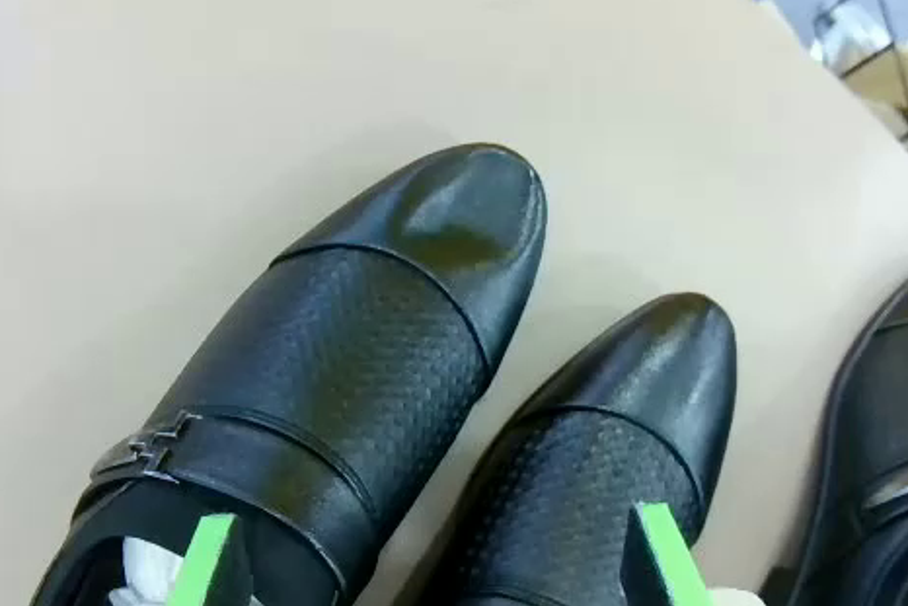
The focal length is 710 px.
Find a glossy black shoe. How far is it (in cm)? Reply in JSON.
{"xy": [314, 412], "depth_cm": 19.2}
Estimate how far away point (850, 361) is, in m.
0.292
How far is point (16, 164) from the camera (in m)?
0.252
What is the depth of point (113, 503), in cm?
16.6
